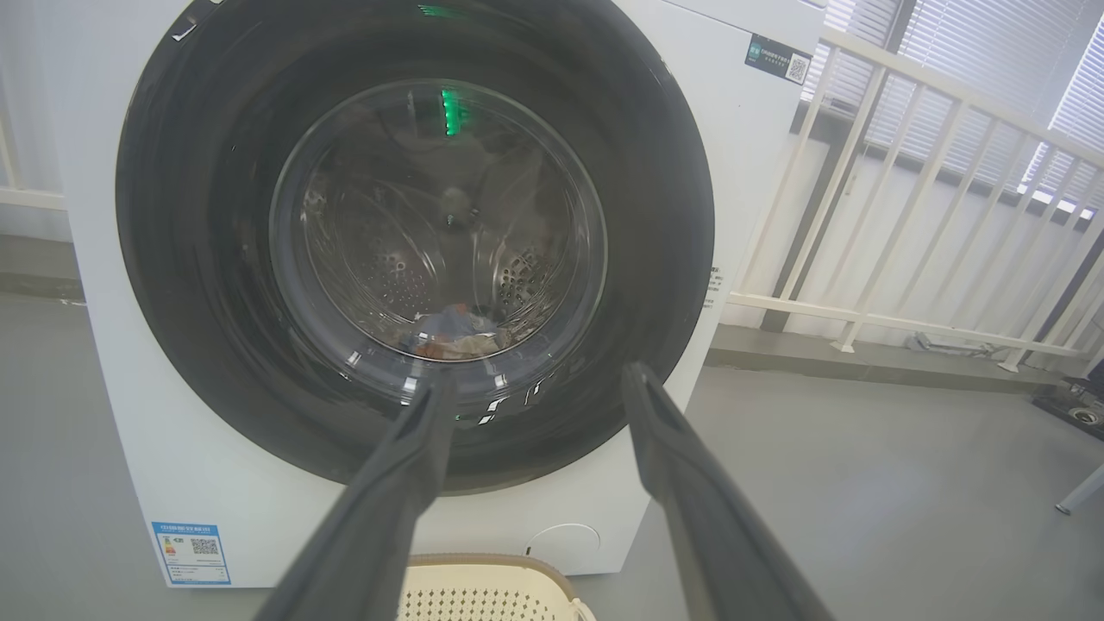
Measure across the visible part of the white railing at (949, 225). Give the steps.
Real span ≈ 92.5 cm
Edge pixels: (912, 332), (994, 102)
Span in pixels = √((994 - 912)² + (332 - 102)²) = 244 px
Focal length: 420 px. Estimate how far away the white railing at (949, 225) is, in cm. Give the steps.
Distance = focal length × real span / span in pixels = 420 × 92.5 / 244 = 159.2 cm
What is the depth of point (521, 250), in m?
0.397
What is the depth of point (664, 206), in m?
0.368
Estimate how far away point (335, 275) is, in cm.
38.4
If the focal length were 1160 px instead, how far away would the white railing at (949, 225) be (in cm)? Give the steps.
Distance = focal length × real span / span in pixels = 1160 × 92.5 / 244 = 439.8 cm
